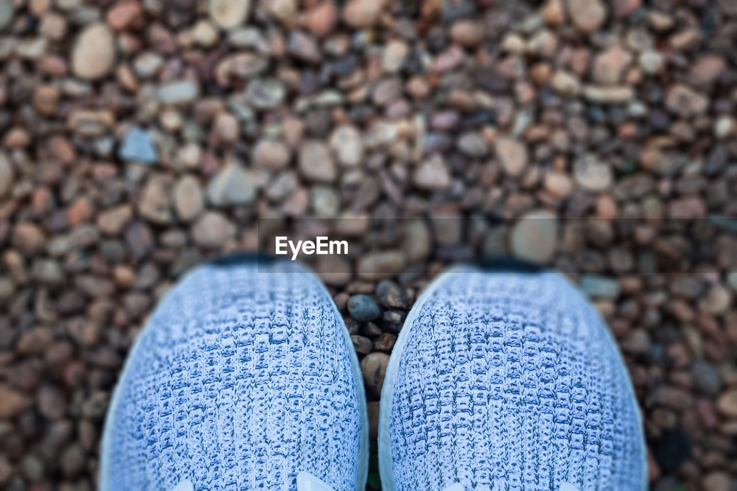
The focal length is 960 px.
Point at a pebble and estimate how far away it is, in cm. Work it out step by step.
Pixel: (94, 52)
Endpoints: (86, 79), (102, 23)
Size in pixels = √((102 − 86)² + (79 − 23)²) = 58 px
Physical size ≈ 2.7 cm
Depth = focal length × physical size ÷ size in pixels = 960 × 2.7 ÷ 58 = 44.7 cm
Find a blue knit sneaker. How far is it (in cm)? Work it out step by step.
Pixel: (507, 390)
Endpoints: (387, 368), (639, 417)
Size in pixels = √((639 − 387)² + (417 − 368)²) = 257 px
Physical size ≈ 9.7 cm
Depth = focal length × physical size ÷ size in pixels = 960 × 9.7 ÷ 257 = 36.2 cm
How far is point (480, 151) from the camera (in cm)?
43.5
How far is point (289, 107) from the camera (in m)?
0.438
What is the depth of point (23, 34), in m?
0.442
